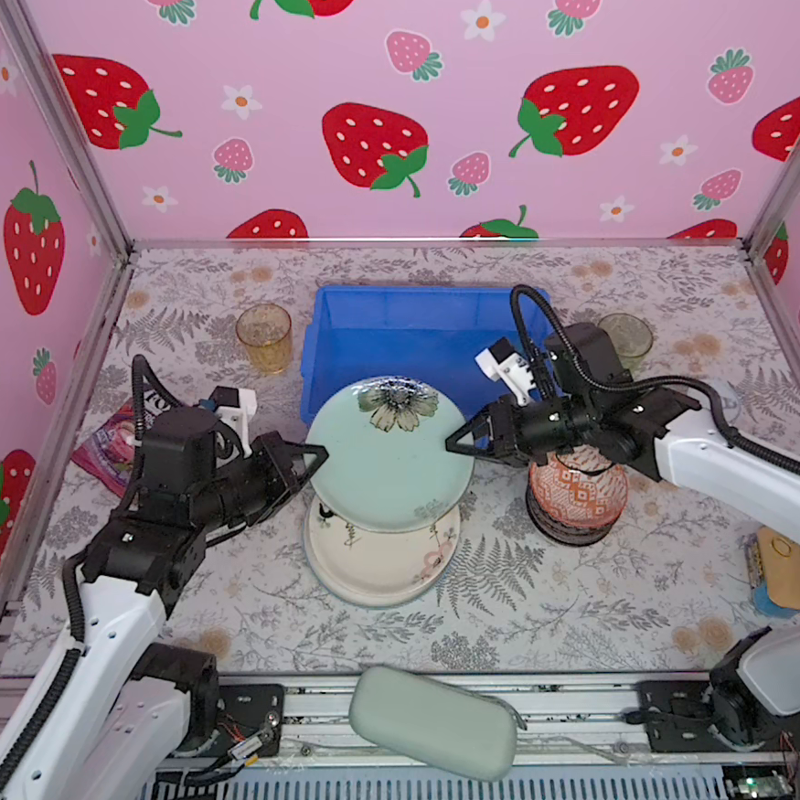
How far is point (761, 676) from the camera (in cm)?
62.9
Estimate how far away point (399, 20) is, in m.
0.96
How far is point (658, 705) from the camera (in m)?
0.76
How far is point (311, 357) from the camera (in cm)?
97.2
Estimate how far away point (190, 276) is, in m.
1.20
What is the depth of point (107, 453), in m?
0.95
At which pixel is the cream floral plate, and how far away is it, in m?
(378, 570), 0.842 m
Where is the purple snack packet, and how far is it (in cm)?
(108, 453), 94.8 cm
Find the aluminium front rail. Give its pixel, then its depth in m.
(562, 722), 0.770 m
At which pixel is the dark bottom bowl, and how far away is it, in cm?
(561, 533), 81.5 cm
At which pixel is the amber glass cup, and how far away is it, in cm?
(266, 341), 97.7 cm
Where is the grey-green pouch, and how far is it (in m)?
(455, 726), 0.730 m
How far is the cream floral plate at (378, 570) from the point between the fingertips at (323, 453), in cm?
18.1
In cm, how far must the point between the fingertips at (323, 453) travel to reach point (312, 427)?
3.4
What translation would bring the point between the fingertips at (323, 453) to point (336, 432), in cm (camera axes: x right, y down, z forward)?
1.2, -1.8, 2.8
